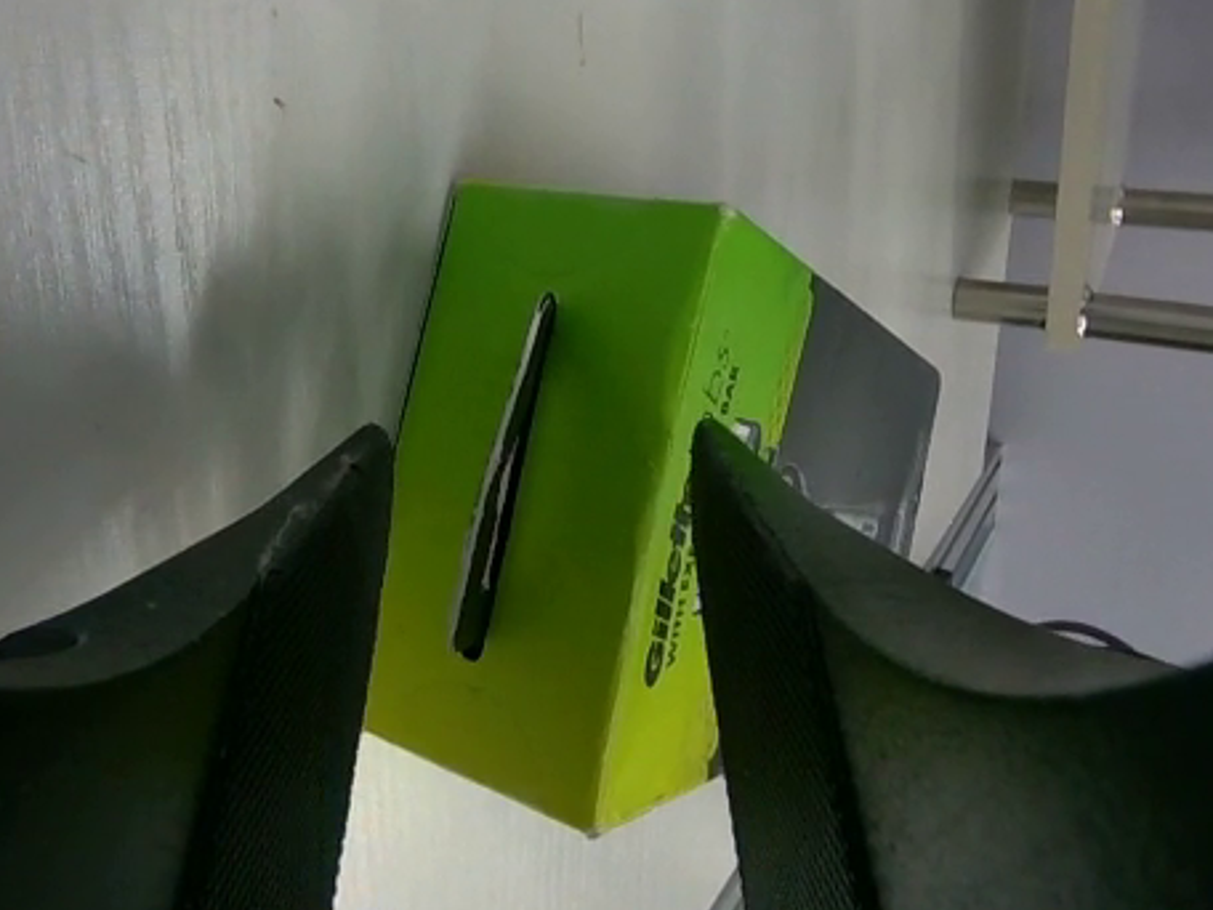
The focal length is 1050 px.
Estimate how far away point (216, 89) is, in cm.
14.2
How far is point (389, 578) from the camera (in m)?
0.176
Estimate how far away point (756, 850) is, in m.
0.101
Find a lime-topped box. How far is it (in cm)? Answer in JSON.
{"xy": [594, 323], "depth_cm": 16.6}
